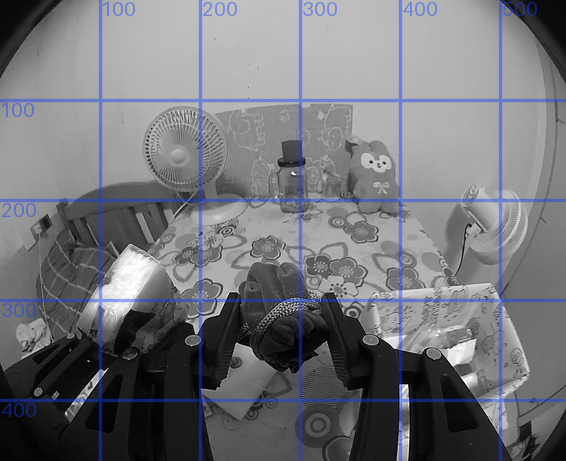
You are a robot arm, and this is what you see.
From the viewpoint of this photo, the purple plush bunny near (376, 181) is 20.3 inches away.
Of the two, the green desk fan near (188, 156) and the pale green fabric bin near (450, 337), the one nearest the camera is the pale green fabric bin.
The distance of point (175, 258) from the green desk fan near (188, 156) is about 9.1 inches.
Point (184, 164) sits 16.8 inches from the camera.
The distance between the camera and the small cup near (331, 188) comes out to 23.3 inches.
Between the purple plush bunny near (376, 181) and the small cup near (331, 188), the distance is 5.3 inches.
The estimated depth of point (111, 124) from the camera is 21.7 inches.
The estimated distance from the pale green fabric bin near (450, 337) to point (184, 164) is 22.7 inches.
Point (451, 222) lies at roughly 27.0 inches from the camera.
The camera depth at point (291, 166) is 19.8 inches.
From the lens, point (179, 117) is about 14.7 inches away.
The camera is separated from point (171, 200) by 27.2 inches.
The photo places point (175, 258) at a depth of 18.1 inches.
